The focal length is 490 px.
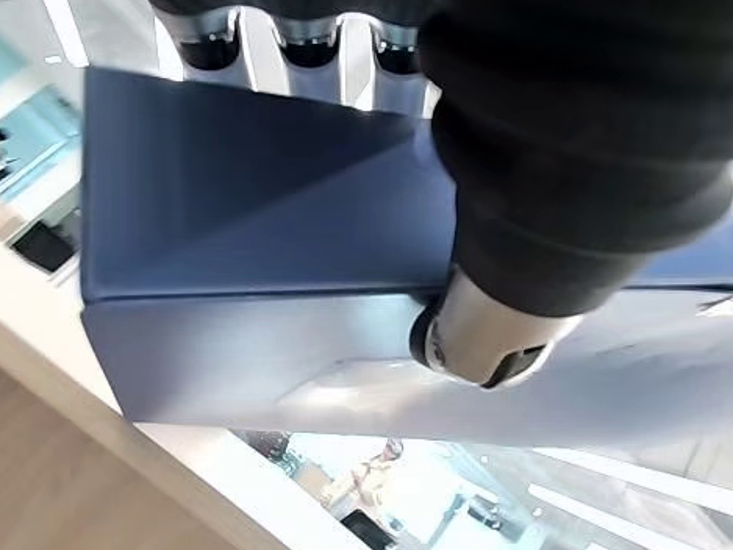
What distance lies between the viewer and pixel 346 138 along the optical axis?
12.5cm

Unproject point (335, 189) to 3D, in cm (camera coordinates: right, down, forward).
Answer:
(-0.7, -2.1, 11.9)

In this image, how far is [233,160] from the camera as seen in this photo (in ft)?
0.390

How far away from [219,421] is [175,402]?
41 millimetres

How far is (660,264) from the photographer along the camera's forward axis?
0.144 m

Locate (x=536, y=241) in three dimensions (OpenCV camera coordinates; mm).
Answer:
(24, -5, 71)

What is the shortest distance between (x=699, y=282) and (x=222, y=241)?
5.52 inches

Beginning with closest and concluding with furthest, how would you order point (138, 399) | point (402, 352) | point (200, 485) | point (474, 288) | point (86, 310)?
point (474, 288) → point (86, 310) → point (402, 352) → point (138, 399) → point (200, 485)

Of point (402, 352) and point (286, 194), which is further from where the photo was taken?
point (402, 352)

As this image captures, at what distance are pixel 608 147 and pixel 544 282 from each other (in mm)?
26

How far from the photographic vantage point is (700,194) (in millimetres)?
62

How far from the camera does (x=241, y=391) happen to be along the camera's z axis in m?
0.193

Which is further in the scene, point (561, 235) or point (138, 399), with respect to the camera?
point (138, 399)

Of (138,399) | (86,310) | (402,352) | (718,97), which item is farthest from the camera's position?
(138,399)

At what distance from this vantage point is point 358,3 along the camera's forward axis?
87 millimetres

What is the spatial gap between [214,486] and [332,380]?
15.1 cm

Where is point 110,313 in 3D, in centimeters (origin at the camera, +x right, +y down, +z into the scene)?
(-5.9, 0.9, 11.2)

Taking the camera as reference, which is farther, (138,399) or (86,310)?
(138,399)

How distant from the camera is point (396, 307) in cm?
12.2

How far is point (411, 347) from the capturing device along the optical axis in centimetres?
13.1

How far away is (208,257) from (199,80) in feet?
0.151

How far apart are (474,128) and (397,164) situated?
56mm

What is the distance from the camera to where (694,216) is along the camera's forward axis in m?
0.063
